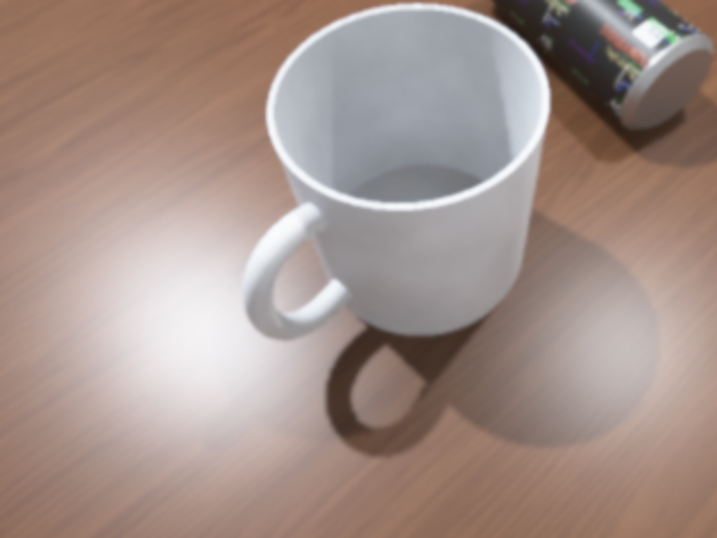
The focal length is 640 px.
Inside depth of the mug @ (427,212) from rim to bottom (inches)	3.6
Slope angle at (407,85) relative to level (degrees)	89
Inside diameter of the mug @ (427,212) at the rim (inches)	3.6
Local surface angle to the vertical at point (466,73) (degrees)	1
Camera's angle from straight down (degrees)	31
